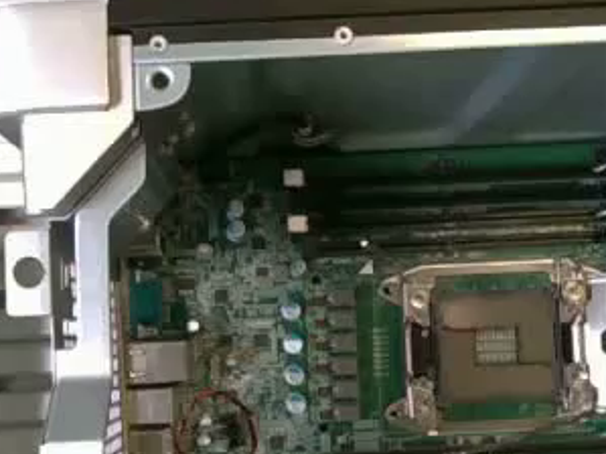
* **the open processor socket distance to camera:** 36 centimetres
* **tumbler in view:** No
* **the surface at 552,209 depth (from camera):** 37 centimetres
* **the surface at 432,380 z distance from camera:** 36 centimetres
